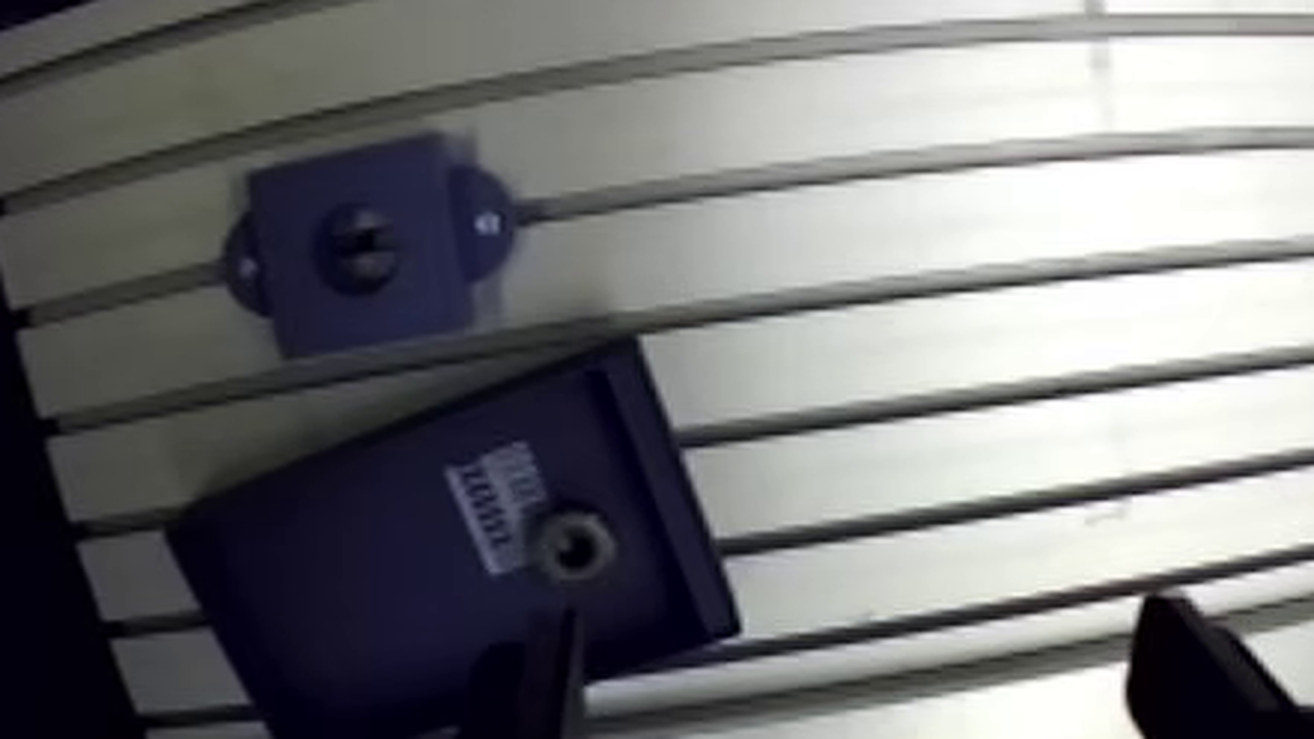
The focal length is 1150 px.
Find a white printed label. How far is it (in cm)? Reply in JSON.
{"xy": [499, 484], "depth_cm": 46.2}
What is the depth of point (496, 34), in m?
0.407
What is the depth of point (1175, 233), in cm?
43.8
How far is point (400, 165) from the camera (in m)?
0.399
